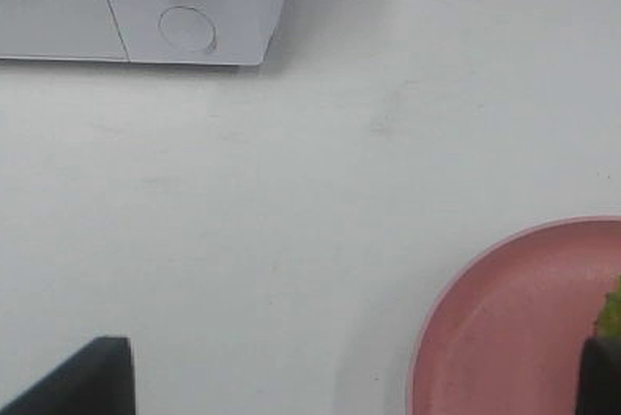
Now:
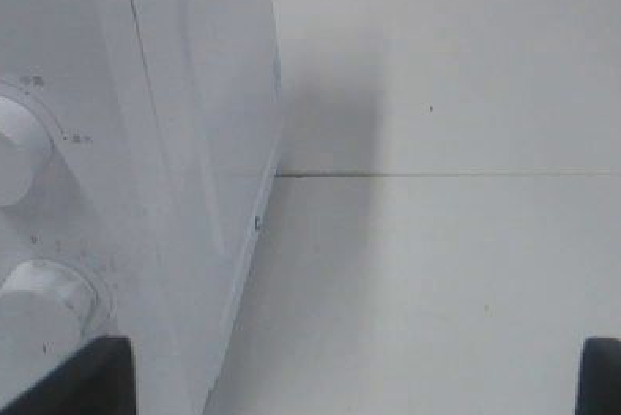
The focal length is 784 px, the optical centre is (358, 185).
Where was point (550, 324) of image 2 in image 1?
[527, 5]
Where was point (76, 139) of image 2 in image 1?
out of view
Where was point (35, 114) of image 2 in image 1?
out of view
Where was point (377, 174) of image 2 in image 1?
out of view
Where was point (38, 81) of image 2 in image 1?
out of view
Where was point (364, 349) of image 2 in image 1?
[383, 20]
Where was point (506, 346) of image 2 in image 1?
[491, 19]
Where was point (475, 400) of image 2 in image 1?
[464, 52]
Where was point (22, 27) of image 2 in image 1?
out of view
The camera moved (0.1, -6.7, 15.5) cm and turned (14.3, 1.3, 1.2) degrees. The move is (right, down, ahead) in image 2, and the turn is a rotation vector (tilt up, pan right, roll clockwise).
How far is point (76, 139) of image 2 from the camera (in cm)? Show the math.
In image 1: out of view, so can't triangulate
Depth by eye ≈ 28.8 cm
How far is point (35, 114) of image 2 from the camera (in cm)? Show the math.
In image 1: out of view, so can't triangulate
Depth by eye ≈ 28.2 cm
